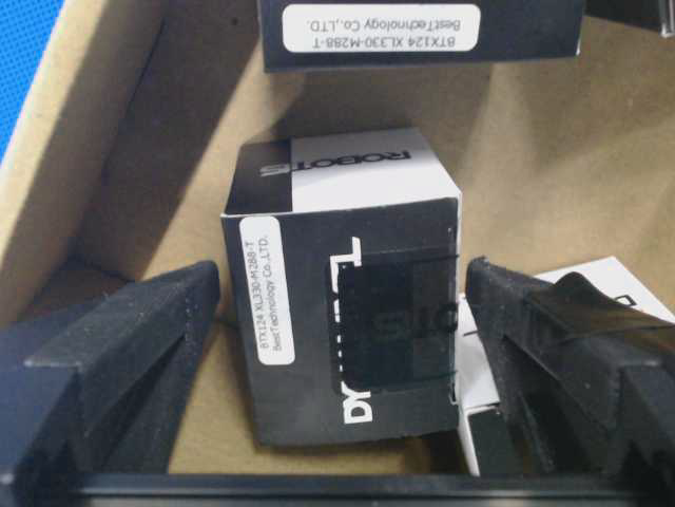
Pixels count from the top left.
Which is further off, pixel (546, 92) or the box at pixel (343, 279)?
pixel (546, 92)
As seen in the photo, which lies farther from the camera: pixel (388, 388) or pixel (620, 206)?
pixel (620, 206)
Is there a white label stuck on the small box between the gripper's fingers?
Yes, there is.
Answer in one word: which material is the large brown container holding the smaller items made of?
Cardboard
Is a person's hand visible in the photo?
No, there is no hand in view.
